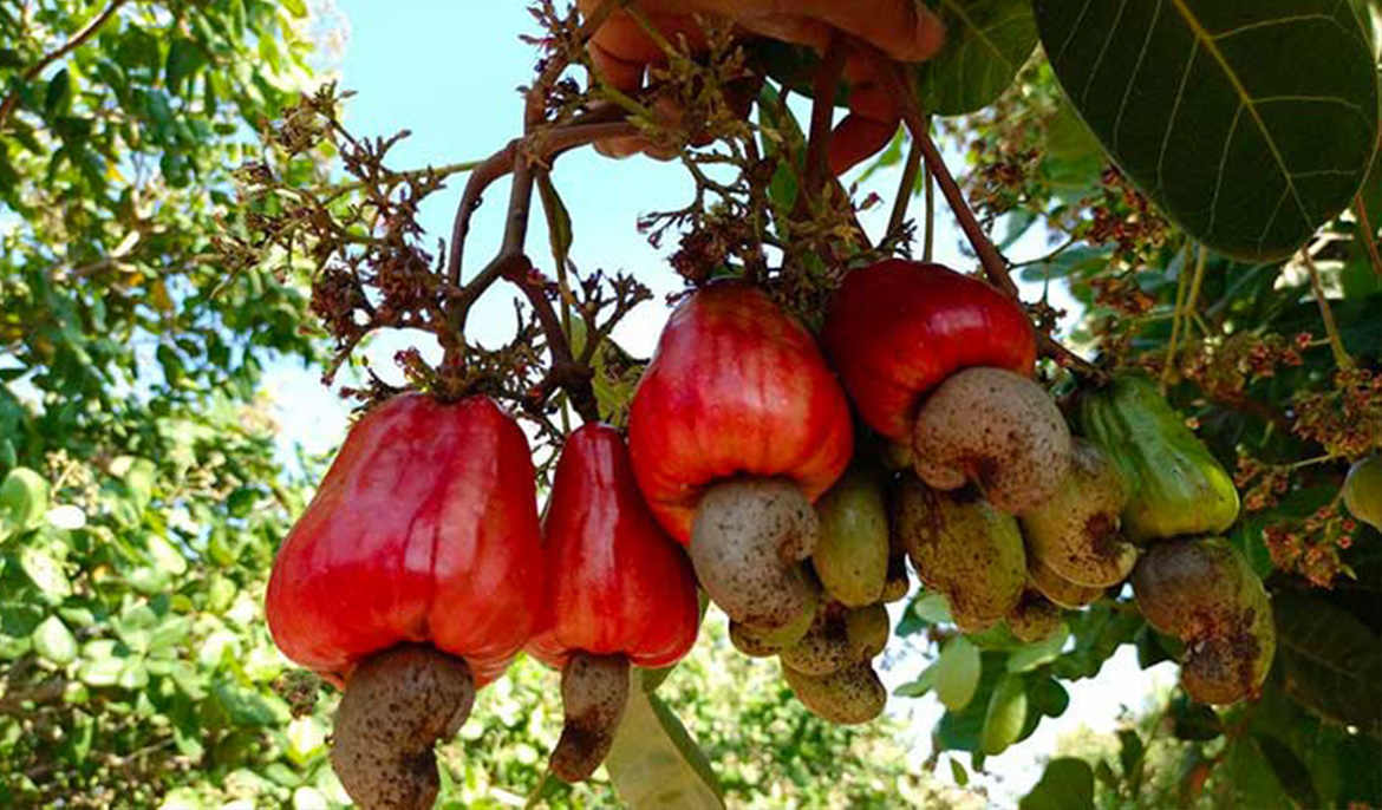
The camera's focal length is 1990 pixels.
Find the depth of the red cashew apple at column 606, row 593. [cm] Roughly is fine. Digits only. 43
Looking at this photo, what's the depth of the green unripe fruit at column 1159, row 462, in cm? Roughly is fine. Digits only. 45
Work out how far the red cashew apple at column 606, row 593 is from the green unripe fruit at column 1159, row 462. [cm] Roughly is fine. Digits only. 13
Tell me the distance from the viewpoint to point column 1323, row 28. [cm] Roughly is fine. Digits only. 46
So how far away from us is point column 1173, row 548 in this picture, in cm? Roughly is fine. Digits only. 45
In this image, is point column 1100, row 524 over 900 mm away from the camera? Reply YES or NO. NO
